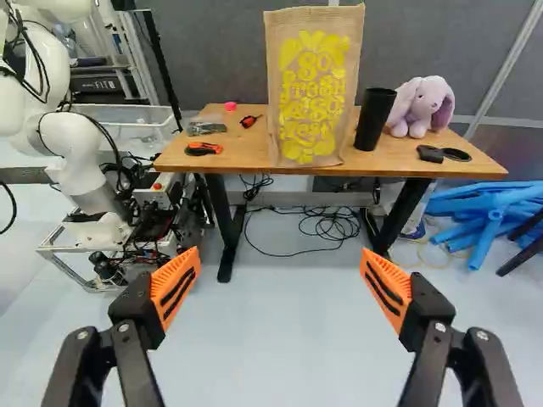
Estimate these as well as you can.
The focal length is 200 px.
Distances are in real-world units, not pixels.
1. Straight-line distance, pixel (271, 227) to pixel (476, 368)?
127.0 centimeters
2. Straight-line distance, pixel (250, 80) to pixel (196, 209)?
68.4 centimeters
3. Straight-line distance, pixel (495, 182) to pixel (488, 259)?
55.8 centimeters
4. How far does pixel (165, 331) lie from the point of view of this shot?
12.6 centimeters
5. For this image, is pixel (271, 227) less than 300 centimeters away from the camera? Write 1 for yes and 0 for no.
1
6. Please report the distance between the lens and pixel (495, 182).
133.9 centimeters
